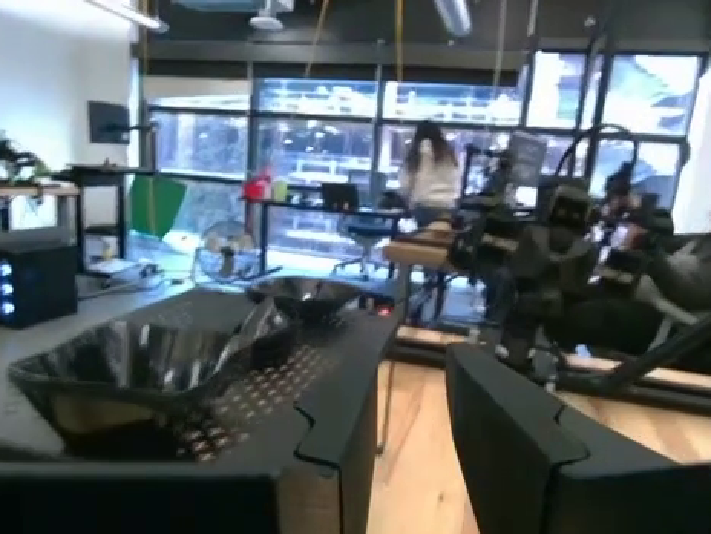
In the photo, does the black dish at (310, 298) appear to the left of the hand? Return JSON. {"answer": true}
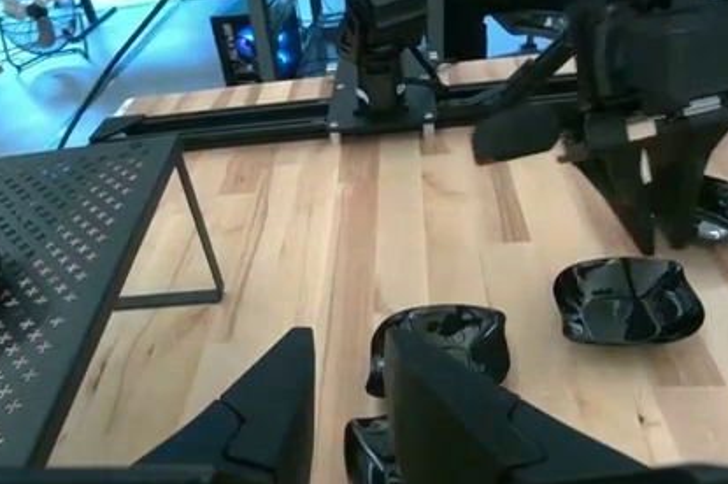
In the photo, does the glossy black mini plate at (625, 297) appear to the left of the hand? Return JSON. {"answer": false}
